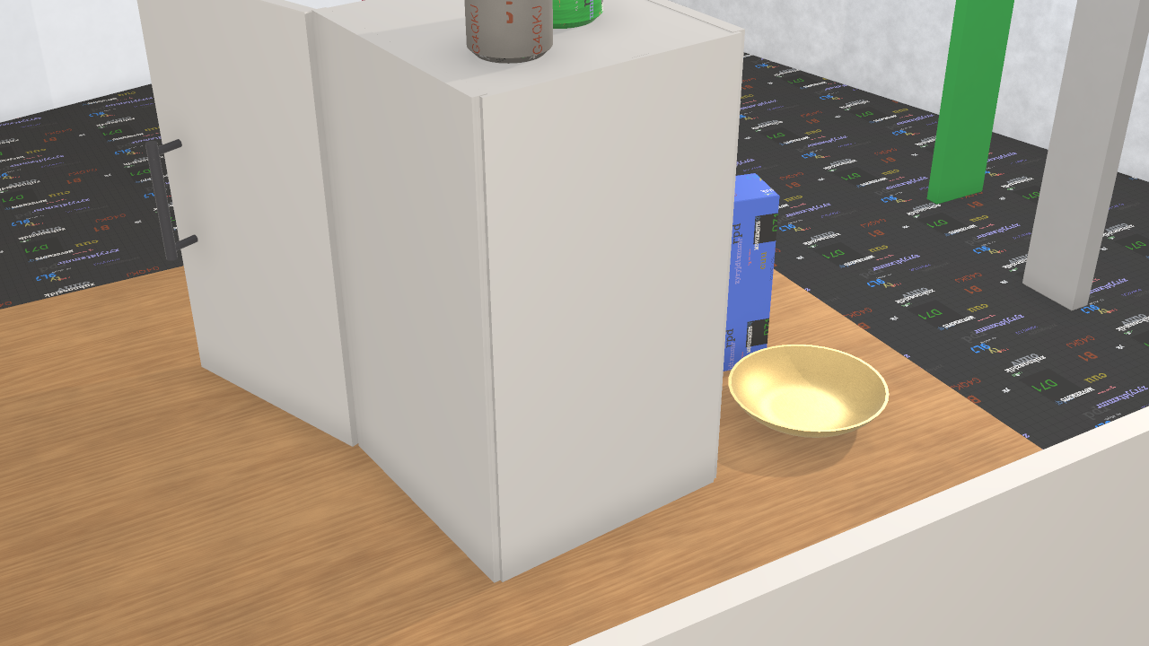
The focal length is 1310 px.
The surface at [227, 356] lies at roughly 1353 millimeters from the camera.
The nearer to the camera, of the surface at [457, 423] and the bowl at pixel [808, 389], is the surface at [457, 423].
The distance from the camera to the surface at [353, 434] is 1265 millimeters.
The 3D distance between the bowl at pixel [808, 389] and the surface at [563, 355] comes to 405 millimeters.
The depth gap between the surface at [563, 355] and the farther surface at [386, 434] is 170 millimeters.
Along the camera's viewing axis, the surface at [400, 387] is 1144 millimeters out.
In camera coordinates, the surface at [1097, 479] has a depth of 881 millimeters.
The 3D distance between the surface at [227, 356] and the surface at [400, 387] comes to 295 millimeters.
